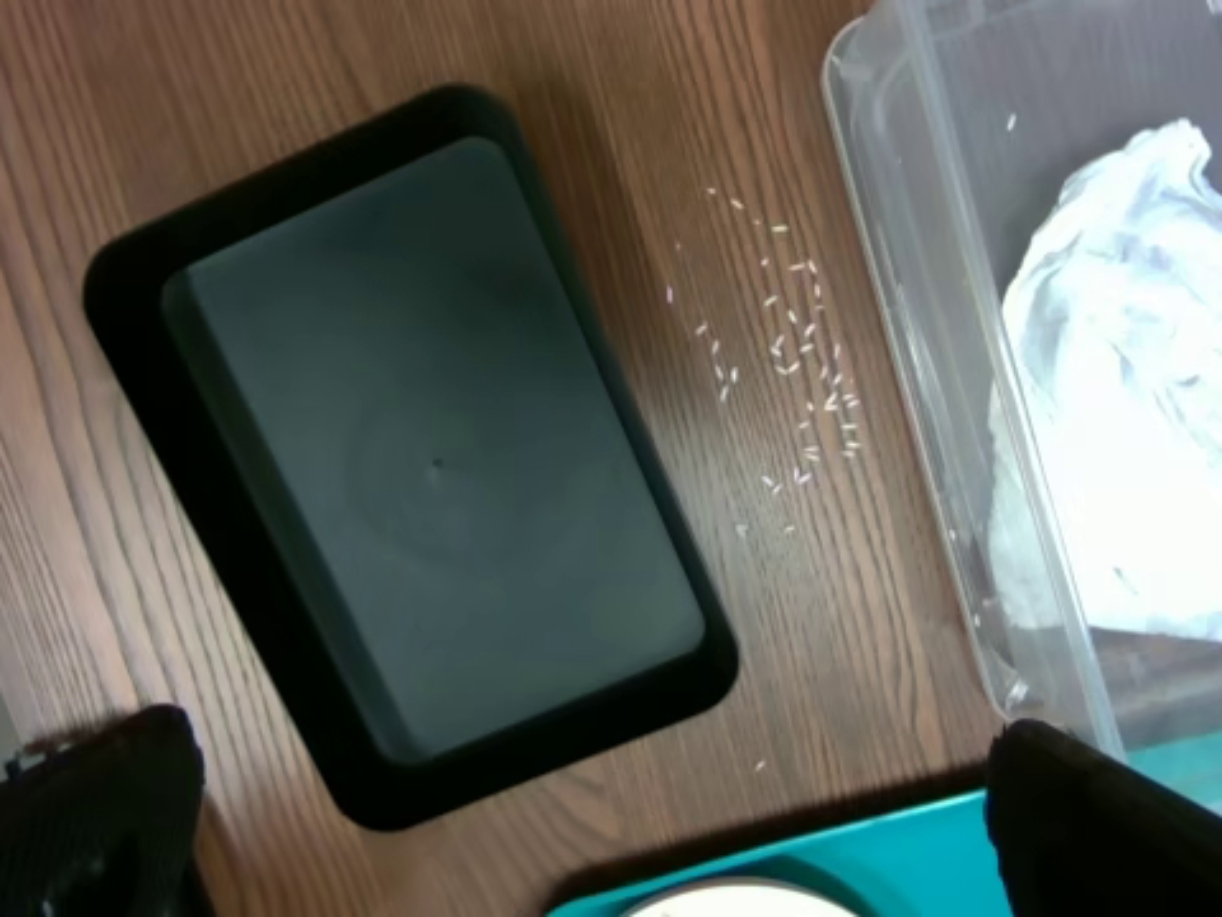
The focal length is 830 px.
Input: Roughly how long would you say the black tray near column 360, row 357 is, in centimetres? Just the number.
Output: 28.6
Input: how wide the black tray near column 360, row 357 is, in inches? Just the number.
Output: 7.5
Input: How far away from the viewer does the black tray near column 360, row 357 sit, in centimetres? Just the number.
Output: 36.6
